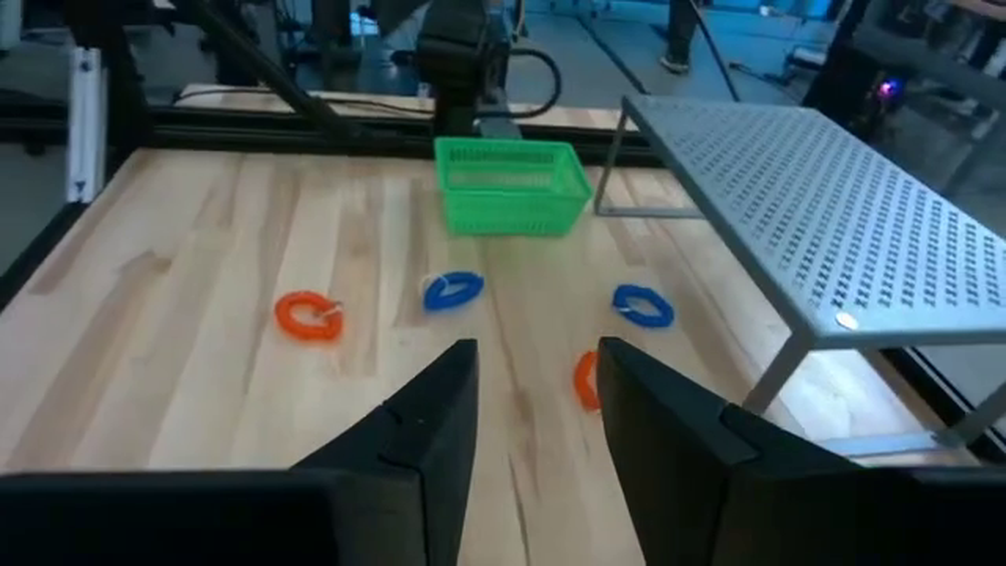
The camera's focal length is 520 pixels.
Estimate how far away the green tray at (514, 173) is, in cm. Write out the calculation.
True size ≈ 16.9 cm
Edges: (441, 185), (590, 188)
Size in the image = √((590 − 441)² + (188 − 185)²) = 149 px
Depth = focal length × true size / size in the image = 520 × 16.9 / 149 = 59.0 cm
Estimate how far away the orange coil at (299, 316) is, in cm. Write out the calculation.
True size ≈ 5.0 cm
Edges: (275, 316), (341, 316)
Size in the image = 341 − 275 = 66 px
Depth = focal length × true size / size in the image = 520 × 5.0 / 66 = 39.4 cm
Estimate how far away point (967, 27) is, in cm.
277.6
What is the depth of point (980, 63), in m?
2.669
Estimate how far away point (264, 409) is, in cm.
34.9
